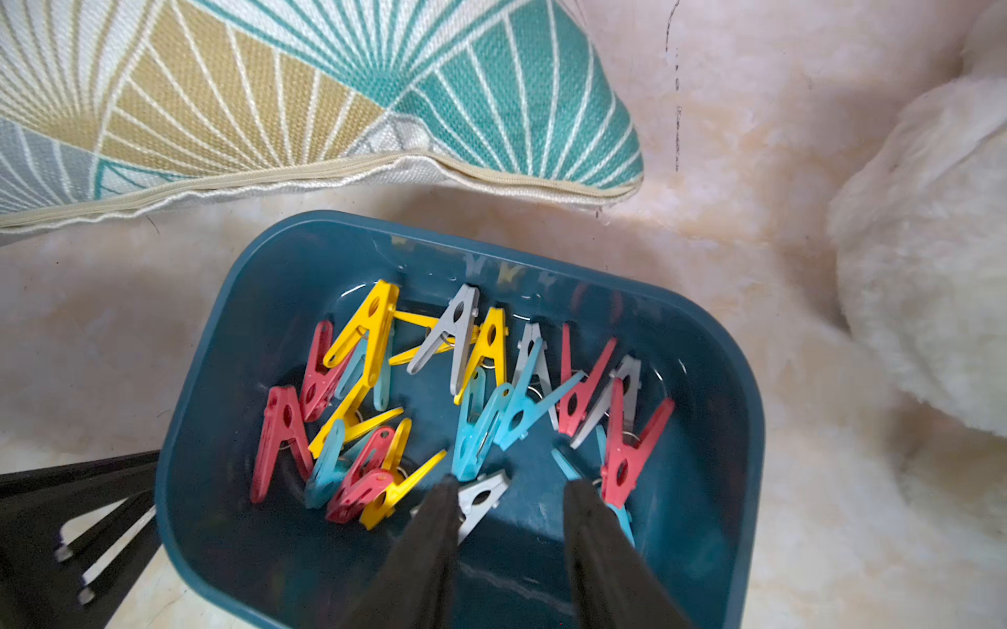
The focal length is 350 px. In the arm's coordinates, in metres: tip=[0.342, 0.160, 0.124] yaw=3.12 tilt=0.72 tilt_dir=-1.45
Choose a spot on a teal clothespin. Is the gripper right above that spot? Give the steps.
Teal clothespin: pixel (512, 431)
Spot straight below the gripper: (532, 456)
Offset right in the image ≈ -0.009 m
Offset up in the image ≈ 0.014 m
Image right, in the arm's axes = (cos(yaw), sin(yaw)) = (cos(3.12), sin(3.12)) = (-1.000, 0.022)
Image up, in the arm's axes = (-sin(yaw), cos(yaw)) = (-0.022, -1.000)
Move = offset right × image right + offset up × image up = -0.009 × (-1.000, 0.022) + 0.014 × (-0.022, -1.000) = (0.009, -0.014) m
New position = tip + move = (0.342, 0.160) + (0.009, -0.014) = (0.351, 0.146) m
Length of the move = √(0.009² + (-0.014)²) = 0.017 m
Lined up (within 0.02 m)? 0.017 < 0.02, so yes
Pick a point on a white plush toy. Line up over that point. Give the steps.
White plush toy: pixel (918, 215)
Spot straight below the gripper: (532, 456)
Offset right in the image ≈ 0.141 m
Offset up in the image ≈ 0.088 m
Image right, in the arm's axes = (cos(yaw), sin(yaw)) = (cos(3.12), sin(3.12)) = (-1.000, 0.022)
Image up, in the arm's axes = (-sin(yaw), cos(yaw)) = (-0.022, -1.000)
Move = offset right × image right + offset up × image up = 0.141 × (-1.000, 0.022) + 0.088 × (-0.022, -1.000) = (-0.143, -0.085) m
New position = tip + move = (0.342, 0.160) + (-0.143, -0.085) = (0.199, 0.075) m
Length of the move = √((-0.143)² + (-0.085)²) = 0.166 m
Already lined up (within 0.02 m)? 0.166 ≥ 0.02, so no
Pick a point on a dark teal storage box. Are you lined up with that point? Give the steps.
Dark teal storage box: pixel (281, 566)
Spot straight below the gripper: (532, 456)
Offset right in the image ≈ -0.115 m
Offset up in the image ≈ -0.043 m
Image right, in the arm's axes = (cos(yaw), sin(yaw)) = (cos(3.12), sin(3.12)) = (-1.000, 0.022)
Image up, in the arm's axes = (-sin(yaw), cos(yaw)) = (-0.022, -1.000)
Move = offset right × image right + offset up × image up = -0.115 × (-1.000, 0.022) + (-0.043) × (-0.022, -1.000) = (0.116, 0.040) m
New position = tip + move = (0.342, 0.160) + (0.116, 0.040) = (0.458, 0.200) m
Length of the move = √(0.116² + 0.040²) = 0.123 m
Lined up (within 0.02 m)? 0.123 ≥ 0.02, so no
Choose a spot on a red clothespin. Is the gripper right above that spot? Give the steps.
Red clothespin: pixel (281, 424)
Spot straight below the gripper: (532, 456)
Offset right in the image ≈ -0.140 m
Offset up in the image ≈ 0.015 m
Image right, in the arm's axes = (cos(yaw), sin(yaw)) = (cos(3.12), sin(3.12)) = (-1.000, 0.022)
Image up, in the arm's axes = (-sin(yaw), cos(yaw)) = (-0.022, -1.000)
Move = offset right × image right + offset up × image up = -0.140 × (-1.000, 0.022) + 0.015 × (-0.022, -1.000) = (0.140, -0.018) m
New position = tip + move = (0.342, 0.160) + (0.140, -0.018) = (0.482, 0.142) m
Length of the move = √(0.140² + (-0.018)²) = 0.141 m
Lined up (within 0.02 m)? 0.141 ≥ 0.02, so no
